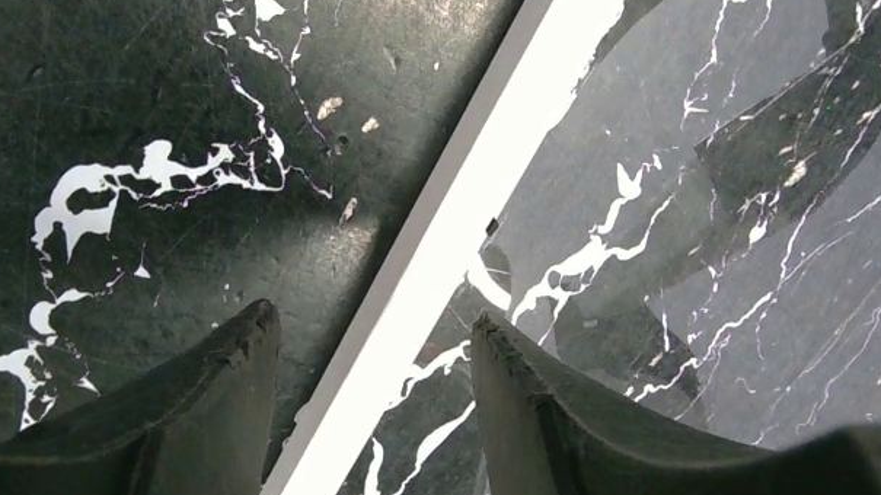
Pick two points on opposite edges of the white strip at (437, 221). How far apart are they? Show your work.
Physical size ≈ 2.2 cm
Edges: (412, 208), (481, 245)
Size in pixels = √((481 − 412)² + (245 − 208)²) = 78 px
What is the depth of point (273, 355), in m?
0.14
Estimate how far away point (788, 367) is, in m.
0.24
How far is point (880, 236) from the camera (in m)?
0.22
